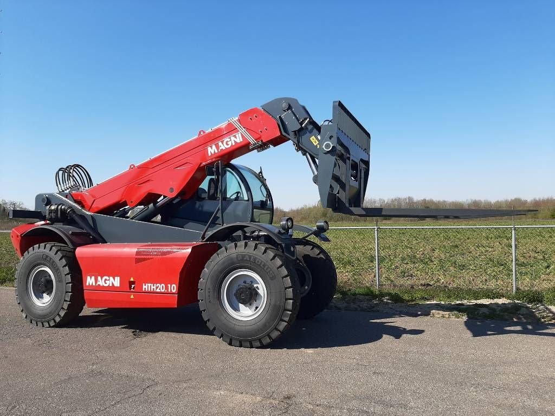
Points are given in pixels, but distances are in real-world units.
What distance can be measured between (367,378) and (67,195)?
5.78m

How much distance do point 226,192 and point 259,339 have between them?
240cm

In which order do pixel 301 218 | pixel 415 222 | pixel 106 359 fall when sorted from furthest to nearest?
pixel 415 222
pixel 301 218
pixel 106 359

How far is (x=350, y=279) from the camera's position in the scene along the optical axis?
1113cm

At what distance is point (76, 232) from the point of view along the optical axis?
708 cm

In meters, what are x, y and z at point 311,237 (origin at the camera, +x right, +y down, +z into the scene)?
(1.09, 0.94, 14.82)

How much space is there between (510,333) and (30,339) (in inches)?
250

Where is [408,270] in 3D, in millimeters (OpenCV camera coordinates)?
(3525, 1686, 12594)

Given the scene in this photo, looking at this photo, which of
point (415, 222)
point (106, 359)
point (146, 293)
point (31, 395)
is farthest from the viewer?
point (415, 222)

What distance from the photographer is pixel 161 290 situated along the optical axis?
600 cm

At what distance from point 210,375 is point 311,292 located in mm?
2863

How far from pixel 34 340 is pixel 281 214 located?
5.80 metres

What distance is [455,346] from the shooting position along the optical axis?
221 inches

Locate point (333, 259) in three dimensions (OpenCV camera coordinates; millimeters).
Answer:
(1770, 1632, 14898)

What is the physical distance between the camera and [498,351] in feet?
17.5

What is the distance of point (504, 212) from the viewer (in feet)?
18.4

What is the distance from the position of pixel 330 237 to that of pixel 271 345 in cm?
1669

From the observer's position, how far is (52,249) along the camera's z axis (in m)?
6.79

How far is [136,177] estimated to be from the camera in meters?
7.27

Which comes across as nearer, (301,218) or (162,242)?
(162,242)

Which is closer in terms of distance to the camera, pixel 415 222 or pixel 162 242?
pixel 162 242

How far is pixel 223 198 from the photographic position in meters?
6.93

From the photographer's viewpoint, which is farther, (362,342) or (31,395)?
(362,342)
